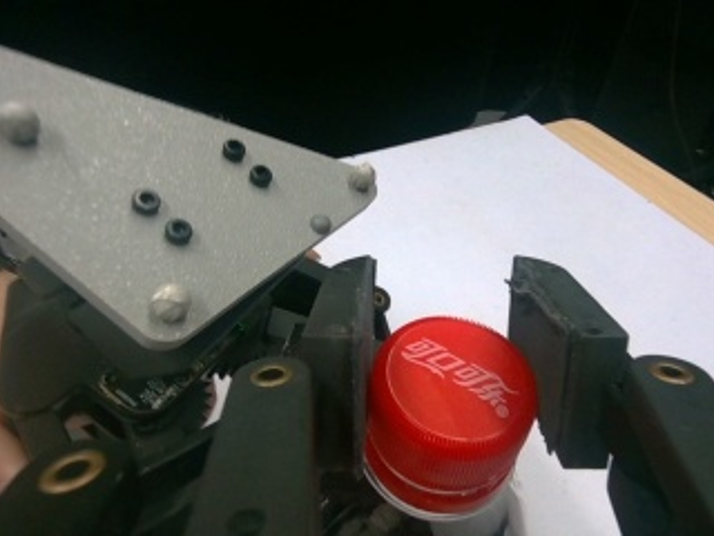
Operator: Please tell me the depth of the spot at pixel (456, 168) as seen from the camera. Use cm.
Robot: The estimated depth of the spot at pixel (456, 168) from the camera is 50.9 centimeters.
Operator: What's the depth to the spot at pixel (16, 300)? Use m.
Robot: The spot at pixel (16, 300) has a depth from the camera of 0.117 meters.
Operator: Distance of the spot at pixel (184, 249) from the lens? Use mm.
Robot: The distance from the camera to the spot at pixel (184, 249) is 84 millimeters.
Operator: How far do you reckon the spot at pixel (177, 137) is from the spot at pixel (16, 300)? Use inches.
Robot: The spot at pixel (177, 137) and the spot at pixel (16, 300) are 2.4 inches apart.
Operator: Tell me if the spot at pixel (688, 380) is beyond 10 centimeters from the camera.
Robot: nope
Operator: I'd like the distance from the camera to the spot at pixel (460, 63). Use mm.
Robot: The camera sees the spot at pixel (460, 63) at a depth of 1287 millimeters.
